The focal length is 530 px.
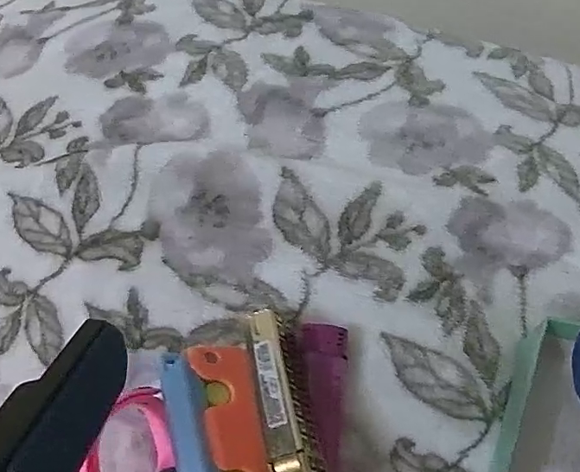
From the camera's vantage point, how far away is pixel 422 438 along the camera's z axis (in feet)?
0.71

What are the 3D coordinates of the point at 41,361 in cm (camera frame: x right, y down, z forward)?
(-11.9, 6.2, 23.0)

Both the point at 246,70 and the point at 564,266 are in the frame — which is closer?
the point at 564,266

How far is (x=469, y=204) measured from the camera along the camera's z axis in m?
0.27

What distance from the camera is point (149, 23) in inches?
13.73

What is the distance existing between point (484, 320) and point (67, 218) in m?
0.22

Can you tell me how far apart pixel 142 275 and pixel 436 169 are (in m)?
0.17

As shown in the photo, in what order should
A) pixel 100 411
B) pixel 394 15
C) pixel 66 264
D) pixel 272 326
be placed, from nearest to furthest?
1. pixel 100 411
2. pixel 272 326
3. pixel 66 264
4. pixel 394 15

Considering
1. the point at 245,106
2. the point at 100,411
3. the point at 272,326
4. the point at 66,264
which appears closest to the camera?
the point at 100,411

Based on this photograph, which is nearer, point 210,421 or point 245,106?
point 210,421

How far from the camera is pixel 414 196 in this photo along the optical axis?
27.3cm

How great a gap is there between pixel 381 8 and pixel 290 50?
0.289 ft

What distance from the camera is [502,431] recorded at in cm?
20.8

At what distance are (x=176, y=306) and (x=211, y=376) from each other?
0.165ft

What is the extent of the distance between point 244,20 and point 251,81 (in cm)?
6.4

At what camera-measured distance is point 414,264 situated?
259mm

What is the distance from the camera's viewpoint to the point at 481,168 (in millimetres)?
290

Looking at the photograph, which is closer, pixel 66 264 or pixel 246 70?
pixel 66 264

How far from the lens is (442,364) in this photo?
23.4cm

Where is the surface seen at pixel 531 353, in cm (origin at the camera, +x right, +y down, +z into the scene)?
(10.2, 5.3, 20.9)

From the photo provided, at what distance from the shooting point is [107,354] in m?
0.10

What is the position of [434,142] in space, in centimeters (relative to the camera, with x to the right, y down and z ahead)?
(8.4, -5.4, 29.9)

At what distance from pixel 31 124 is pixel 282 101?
16.1cm
